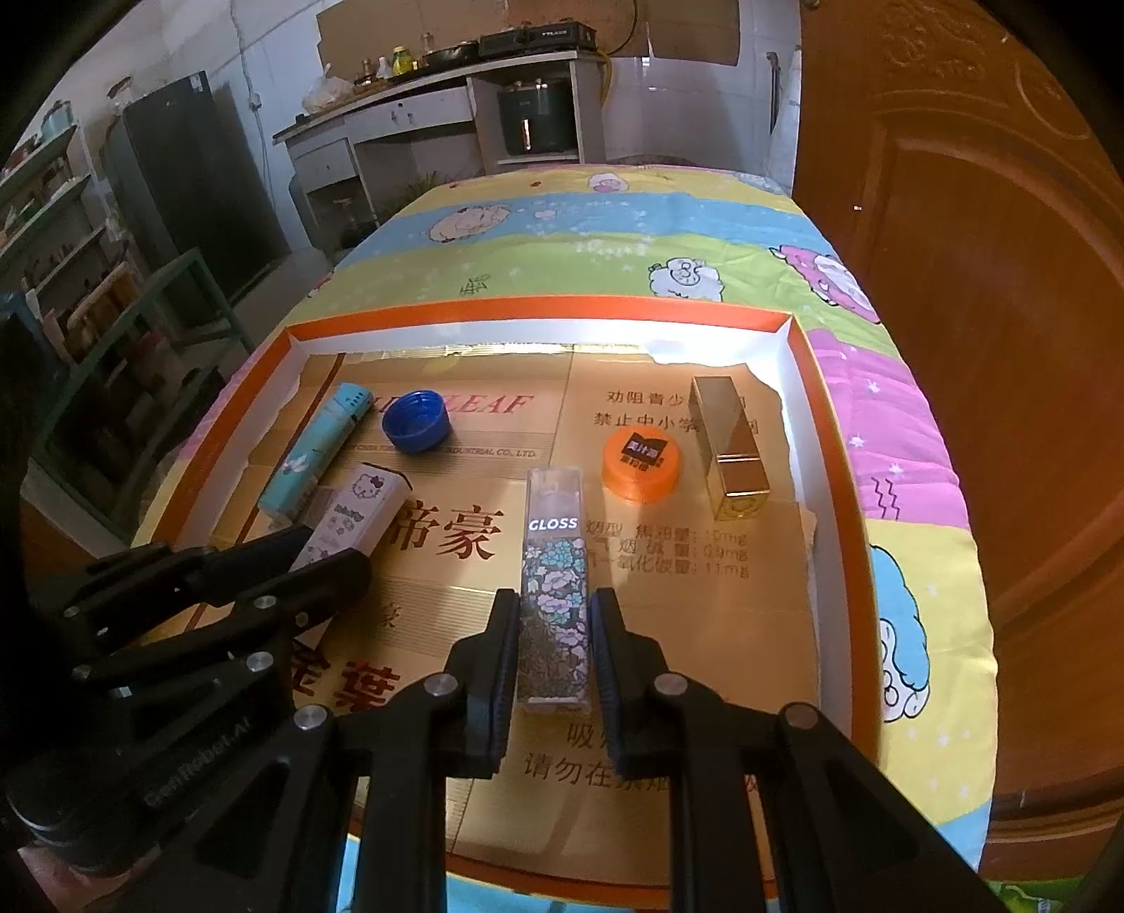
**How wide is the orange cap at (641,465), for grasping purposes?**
0.03 m

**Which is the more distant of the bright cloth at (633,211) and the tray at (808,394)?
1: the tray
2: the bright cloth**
2

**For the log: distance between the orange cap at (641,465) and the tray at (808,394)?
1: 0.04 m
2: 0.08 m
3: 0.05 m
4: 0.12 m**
2

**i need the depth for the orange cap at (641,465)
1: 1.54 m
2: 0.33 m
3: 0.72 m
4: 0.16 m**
4

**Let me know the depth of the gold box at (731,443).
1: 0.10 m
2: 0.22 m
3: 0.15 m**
3

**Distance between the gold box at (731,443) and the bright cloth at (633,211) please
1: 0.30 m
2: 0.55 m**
1

